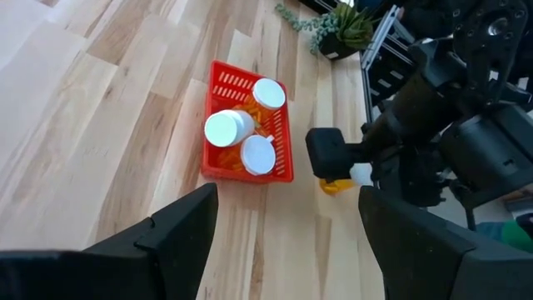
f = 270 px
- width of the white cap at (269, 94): 0.05 m.
